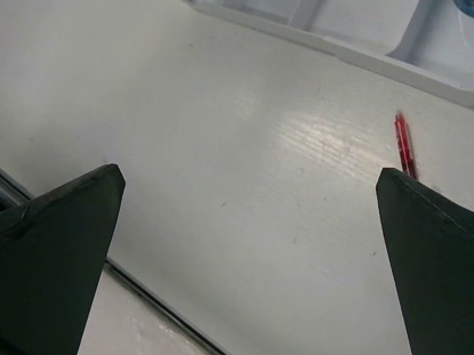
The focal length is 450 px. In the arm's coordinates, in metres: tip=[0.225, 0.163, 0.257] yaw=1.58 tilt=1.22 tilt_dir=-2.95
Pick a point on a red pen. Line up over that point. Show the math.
Red pen: pixel (400, 124)
Where the gripper would land: (391, 226)
Offset right in the picture ≈ 0.015 m
Offset up in the picture ≈ 0.081 m
Picture right, in the arm's axes = (cos(yaw), sin(yaw)) = (cos(1.58), sin(1.58)) = (-0.009, 1.000)
Picture up, in the arm's axes = (-sin(yaw), cos(yaw)) = (-1.000, -0.009)
Move = offset right × picture right + offset up × picture up = 0.015 × (-0.009, 1.000) + 0.081 × (-1.000, -0.009) = (-0.081, 0.014) m
Target = tip + move = (0.225, 0.163) + (-0.081, 0.014) = (0.144, 0.177) m
Distance to move = √((-0.081)² + 0.014²) = 0.082 m
Already lined up (within 0.02 m)? 0.082 ≥ 0.02, so no
